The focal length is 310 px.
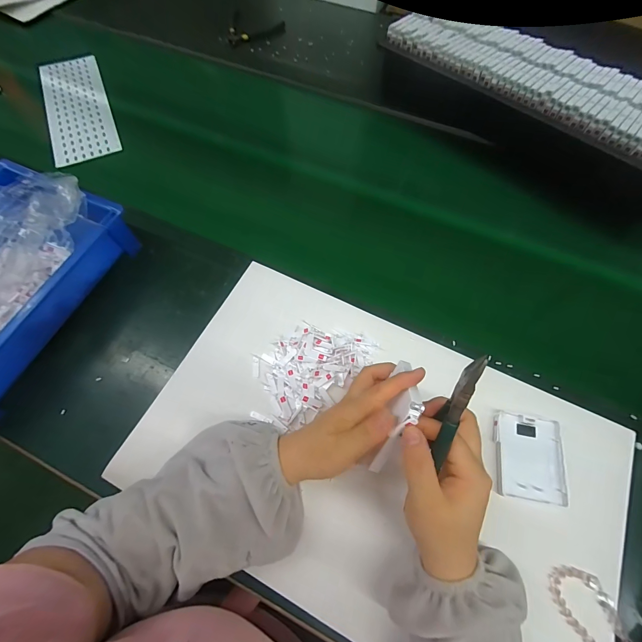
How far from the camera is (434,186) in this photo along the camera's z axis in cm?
73.8

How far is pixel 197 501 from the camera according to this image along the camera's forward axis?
263mm

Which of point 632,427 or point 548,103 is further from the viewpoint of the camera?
point 548,103

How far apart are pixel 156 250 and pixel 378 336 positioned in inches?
13.14

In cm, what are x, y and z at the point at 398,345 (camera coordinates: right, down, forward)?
(9.9, 3.1, 39.6)

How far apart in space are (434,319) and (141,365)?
0.616m

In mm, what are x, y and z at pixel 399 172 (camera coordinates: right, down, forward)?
(196, -369, 784)

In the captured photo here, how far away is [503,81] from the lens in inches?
19.12

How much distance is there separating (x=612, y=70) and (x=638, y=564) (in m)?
0.668

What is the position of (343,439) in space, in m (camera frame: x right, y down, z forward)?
(0.019, 0.099, 0.262)

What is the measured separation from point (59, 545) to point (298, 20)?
3.239ft

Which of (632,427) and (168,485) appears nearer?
(168,485)

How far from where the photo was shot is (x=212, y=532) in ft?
0.858

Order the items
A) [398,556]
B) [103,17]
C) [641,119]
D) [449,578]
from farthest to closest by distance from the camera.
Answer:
[103,17] → [641,119] → [398,556] → [449,578]

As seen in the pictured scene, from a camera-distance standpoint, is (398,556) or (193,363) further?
(193,363)

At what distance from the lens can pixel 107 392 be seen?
1.225 ft

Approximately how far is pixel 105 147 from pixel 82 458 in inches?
20.38

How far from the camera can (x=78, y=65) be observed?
64.3cm

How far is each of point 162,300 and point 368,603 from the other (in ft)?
1.353

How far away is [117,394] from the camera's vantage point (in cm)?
37.0

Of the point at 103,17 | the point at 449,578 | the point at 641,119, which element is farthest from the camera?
the point at 103,17

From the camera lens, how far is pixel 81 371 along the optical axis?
0.385 metres

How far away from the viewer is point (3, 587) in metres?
0.183
